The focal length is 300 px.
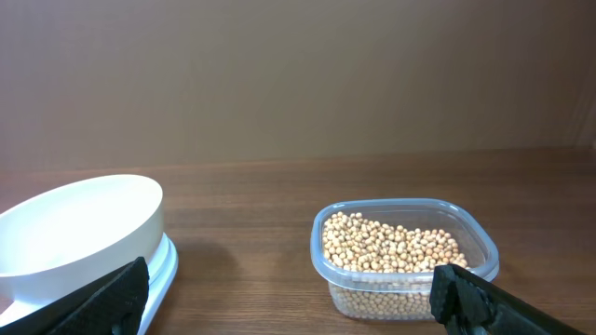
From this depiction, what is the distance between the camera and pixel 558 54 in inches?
20.70

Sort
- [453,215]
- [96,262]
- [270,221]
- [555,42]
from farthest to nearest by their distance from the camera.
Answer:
[555,42] → [270,221] → [453,215] → [96,262]

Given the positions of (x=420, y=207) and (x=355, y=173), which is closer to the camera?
(x=420, y=207)

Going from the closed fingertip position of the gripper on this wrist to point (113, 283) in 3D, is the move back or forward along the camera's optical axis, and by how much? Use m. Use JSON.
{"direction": "back", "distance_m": 0.018}

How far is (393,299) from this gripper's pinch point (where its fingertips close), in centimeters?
19.4

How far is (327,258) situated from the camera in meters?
0.271

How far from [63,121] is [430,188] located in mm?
729

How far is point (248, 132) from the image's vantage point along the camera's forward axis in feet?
2.031

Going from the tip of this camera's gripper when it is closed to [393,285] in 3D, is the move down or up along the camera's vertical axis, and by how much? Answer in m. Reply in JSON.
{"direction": "down", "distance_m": 0.057}

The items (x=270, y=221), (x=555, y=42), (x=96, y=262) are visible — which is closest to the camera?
(x=96, y=262)

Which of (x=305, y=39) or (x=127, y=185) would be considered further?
(x=305, y=39)

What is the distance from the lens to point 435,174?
1.750 ft

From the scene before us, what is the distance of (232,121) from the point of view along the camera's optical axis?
0.609 meters

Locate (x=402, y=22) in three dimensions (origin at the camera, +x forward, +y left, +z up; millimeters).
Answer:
(514, -185, 247)

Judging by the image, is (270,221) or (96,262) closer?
(96,262)

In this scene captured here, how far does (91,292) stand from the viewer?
70mm

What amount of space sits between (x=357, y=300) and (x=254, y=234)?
190mm

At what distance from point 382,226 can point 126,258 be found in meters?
0.257

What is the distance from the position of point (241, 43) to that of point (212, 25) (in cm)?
5.7

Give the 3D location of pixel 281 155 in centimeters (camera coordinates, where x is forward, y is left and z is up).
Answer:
(63.9, 2.8, 2.3)

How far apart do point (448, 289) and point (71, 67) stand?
2.346 feet

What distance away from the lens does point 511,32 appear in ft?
1.682

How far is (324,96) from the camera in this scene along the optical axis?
57.9cm

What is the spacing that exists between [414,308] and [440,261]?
0.059 meters

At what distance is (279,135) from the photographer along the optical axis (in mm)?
618

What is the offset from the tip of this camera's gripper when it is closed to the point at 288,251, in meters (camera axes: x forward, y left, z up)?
(0.285, 0.008, -0.072)

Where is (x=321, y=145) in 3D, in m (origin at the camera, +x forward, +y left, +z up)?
(0.625, -0.055, 0.044)
